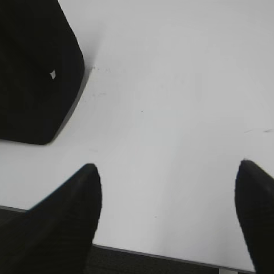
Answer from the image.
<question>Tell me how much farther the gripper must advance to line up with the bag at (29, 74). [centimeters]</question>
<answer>20.5</answer>
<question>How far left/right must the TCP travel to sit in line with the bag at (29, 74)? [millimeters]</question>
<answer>left: 148</answer>
